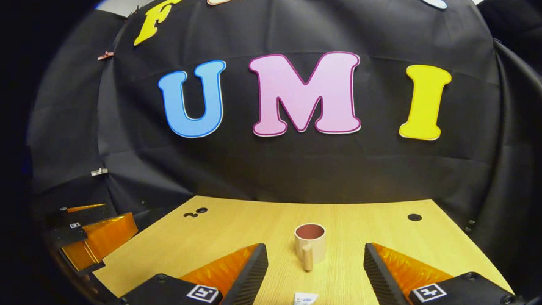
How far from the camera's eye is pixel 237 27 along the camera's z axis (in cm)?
58.5

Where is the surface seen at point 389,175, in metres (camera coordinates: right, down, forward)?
(0.432, 0.096, 0.629)

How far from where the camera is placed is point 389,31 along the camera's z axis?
462mm

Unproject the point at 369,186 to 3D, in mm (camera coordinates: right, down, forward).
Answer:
(369, 150, 669)

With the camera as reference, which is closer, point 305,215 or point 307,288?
point 307,288

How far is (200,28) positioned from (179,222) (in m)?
0.884

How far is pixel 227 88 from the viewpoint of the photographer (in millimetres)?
664

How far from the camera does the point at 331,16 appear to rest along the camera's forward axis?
503 millimetres

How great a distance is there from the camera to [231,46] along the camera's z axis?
2.006 feet

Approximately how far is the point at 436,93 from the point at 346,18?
1.420 feet

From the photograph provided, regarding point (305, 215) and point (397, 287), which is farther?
point (305, 215)

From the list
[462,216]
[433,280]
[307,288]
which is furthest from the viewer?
[462,216]

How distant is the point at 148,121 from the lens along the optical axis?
2.690 ft

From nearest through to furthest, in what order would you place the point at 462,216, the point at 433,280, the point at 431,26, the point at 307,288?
the point at 433,280
the point at 307,288
the point at 431,26
the point at 462,216

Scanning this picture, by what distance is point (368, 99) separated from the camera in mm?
566

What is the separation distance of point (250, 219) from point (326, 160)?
0.380m

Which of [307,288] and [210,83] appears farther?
[210,83]

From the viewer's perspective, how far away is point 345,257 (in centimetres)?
42.6

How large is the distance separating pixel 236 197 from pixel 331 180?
452 mm

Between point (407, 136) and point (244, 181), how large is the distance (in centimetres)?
67.1

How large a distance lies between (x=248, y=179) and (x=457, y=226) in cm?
82.3

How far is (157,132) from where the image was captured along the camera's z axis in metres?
0.829

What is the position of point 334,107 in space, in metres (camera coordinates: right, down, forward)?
(0.201, -0.167, 0.600)
